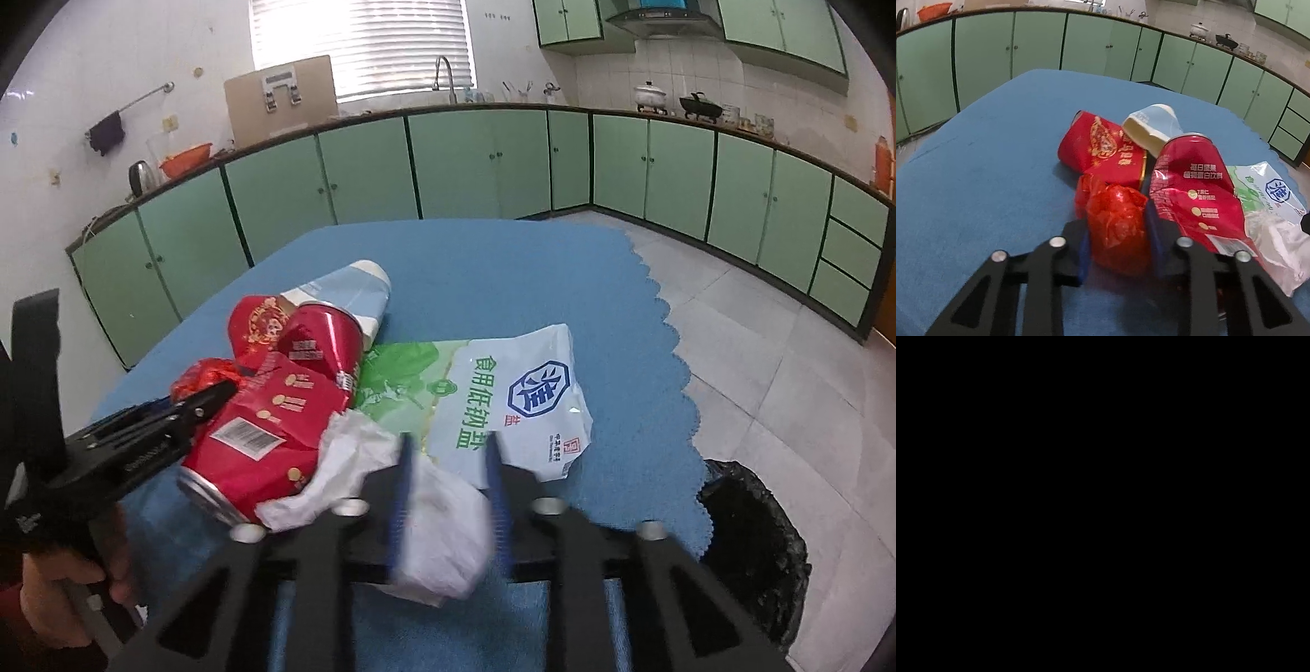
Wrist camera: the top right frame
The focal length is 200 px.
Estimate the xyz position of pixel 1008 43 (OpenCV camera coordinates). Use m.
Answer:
(-0.685, -0.852, 1.062)

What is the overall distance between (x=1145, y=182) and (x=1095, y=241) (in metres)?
0.09

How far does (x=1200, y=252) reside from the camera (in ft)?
0.22

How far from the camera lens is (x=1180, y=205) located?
0.432 ft

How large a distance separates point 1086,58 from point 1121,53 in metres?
0.44

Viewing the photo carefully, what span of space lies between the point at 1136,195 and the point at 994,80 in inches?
58.03

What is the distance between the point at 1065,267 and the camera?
69 millimetres

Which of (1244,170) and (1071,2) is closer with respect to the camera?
(1244,170)

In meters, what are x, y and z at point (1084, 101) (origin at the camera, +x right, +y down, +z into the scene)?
(-0.032, -0.114, 0.324)

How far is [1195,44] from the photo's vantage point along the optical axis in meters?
1.73

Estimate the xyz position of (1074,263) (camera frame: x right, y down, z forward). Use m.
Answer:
(-0.012, 0.038, 0.071)

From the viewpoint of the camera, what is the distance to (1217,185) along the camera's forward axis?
0.470ft

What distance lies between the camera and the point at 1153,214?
0.328 feet

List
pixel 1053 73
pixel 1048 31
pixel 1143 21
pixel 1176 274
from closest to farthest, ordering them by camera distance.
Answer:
pixel 1176 274 → pixel 1053 73 → pixel 1048 31 → pixel 1143 21

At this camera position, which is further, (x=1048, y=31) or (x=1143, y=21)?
(x=1143, y=21)

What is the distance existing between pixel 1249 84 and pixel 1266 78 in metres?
0.21

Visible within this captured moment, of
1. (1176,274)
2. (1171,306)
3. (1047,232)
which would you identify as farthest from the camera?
(1047,232)

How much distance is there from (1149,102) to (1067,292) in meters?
0.35

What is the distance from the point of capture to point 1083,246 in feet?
0.27

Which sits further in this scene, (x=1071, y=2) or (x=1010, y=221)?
(x=1071, y=2)

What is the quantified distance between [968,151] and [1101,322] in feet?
0.70

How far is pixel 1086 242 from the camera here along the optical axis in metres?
0.09

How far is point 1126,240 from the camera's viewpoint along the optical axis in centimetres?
9.8
